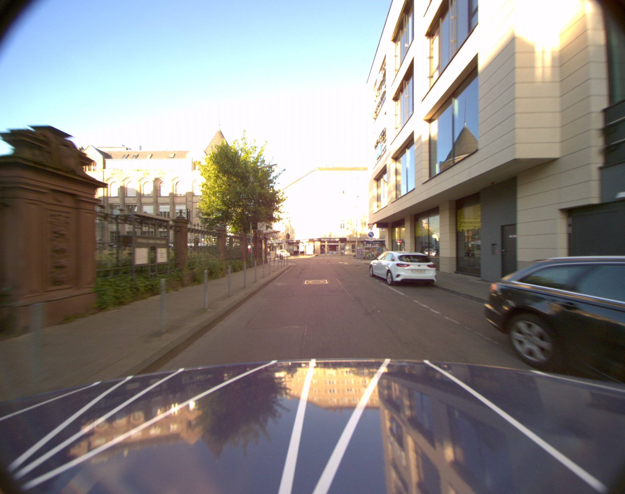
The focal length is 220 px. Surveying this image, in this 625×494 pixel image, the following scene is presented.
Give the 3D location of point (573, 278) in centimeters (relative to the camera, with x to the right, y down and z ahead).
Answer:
(309, 35, 261)

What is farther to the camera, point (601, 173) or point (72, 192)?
point (601, 173)

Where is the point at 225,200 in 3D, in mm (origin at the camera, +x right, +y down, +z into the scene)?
(-5770, -3214, 14303)

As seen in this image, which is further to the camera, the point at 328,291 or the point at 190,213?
the point at 190,213

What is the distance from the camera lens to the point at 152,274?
635cm

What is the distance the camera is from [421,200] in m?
11.7

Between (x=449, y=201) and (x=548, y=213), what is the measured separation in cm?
500

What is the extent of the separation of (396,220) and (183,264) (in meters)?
16.4

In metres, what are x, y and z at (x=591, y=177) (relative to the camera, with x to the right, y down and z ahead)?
(6.90, -1.78, 5.44)

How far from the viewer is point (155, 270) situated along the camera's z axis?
21.6 feet

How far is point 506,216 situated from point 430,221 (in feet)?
19.7

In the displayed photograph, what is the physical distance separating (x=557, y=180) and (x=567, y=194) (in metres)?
0.51

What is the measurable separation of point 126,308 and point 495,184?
12.4m

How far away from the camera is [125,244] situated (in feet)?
19.5

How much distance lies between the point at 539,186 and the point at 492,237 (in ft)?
8.30

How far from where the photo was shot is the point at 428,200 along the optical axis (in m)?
10.9

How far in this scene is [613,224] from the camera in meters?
5.26

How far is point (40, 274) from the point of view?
12.8ft

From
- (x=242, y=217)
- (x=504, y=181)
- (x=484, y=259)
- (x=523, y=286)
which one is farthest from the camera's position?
(x=242, y=217)

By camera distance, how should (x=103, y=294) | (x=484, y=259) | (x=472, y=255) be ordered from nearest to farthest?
1. (x=103, y=294)
2. (x=484, y=259)
3. (x=472, y=255)

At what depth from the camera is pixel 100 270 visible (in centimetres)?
502

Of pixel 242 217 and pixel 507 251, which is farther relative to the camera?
pixel 242 217

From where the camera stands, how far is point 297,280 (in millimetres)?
11501
